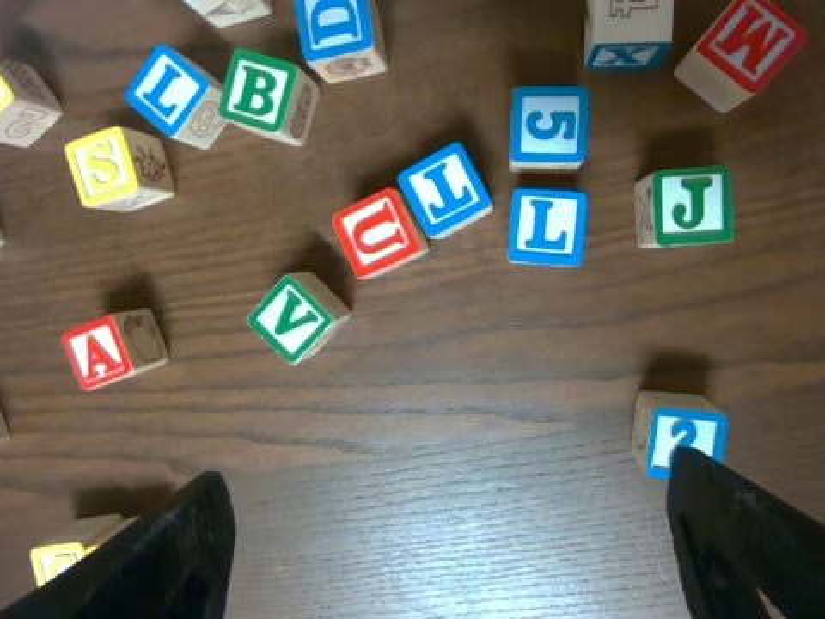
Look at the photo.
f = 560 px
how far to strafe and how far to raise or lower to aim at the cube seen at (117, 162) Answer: left 143 millimeters / up 27 millimeters
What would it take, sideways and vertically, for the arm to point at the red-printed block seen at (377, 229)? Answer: left 25 millimeters / up 3 millimeters
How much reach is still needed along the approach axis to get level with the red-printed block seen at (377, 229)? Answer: 156 millimeters
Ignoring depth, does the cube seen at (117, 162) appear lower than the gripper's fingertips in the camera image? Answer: no
